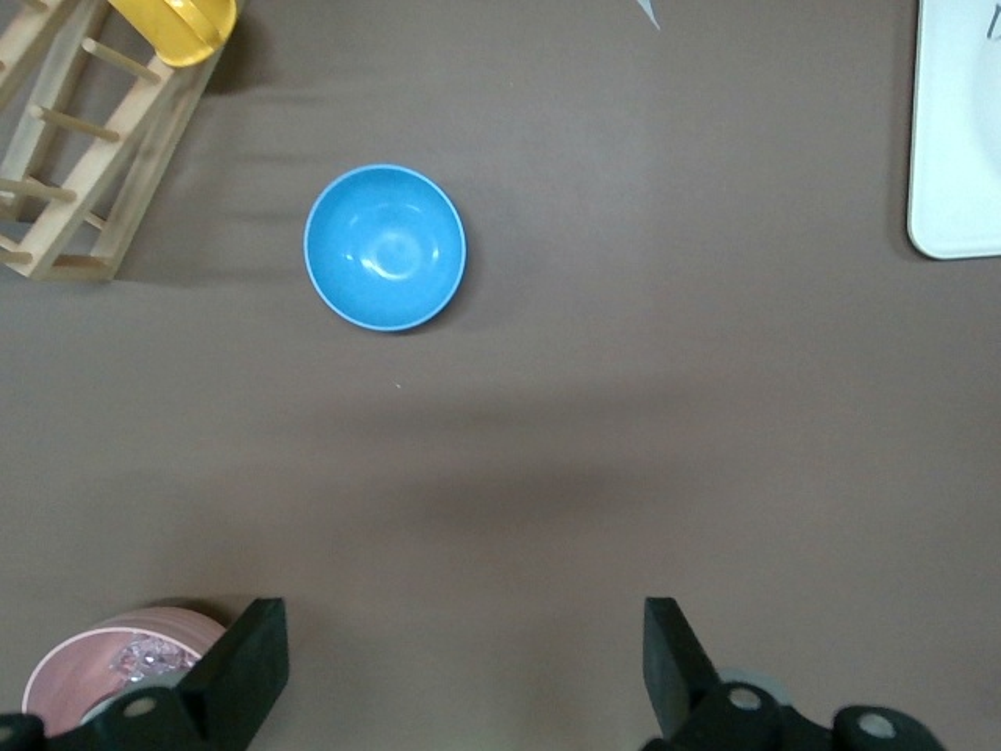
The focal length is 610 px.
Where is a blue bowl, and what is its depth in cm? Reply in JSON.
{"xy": [383, 241], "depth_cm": 53.2}
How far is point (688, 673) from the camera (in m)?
0.115
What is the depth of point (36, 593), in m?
0.616
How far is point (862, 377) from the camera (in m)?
0.558
